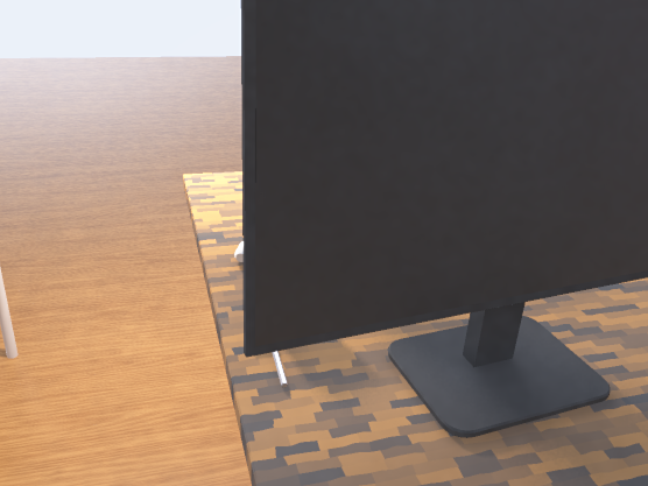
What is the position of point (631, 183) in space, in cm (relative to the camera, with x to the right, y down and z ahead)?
(33.5, -6.5, 71.8)

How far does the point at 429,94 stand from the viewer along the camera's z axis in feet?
1.876

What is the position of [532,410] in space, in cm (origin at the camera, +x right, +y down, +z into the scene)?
(22.5, 18.1, 71.3)

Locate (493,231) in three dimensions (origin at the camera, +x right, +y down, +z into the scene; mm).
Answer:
(174, -12, 674)

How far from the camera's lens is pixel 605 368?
801 mm

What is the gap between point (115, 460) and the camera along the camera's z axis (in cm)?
150.1

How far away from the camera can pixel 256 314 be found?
0.609 metres

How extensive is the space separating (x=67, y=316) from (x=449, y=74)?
5.623 ft

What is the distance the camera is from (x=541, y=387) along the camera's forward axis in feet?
2.454

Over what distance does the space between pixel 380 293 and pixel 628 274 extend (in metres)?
0.337

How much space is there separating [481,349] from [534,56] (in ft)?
1.109

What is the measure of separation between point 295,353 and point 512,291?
265 mm

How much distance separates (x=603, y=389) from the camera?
29.52 inches

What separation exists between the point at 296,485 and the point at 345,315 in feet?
0.545

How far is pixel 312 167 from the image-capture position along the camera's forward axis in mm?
561

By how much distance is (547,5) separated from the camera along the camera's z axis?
0.575m

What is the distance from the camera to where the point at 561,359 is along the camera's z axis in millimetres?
796
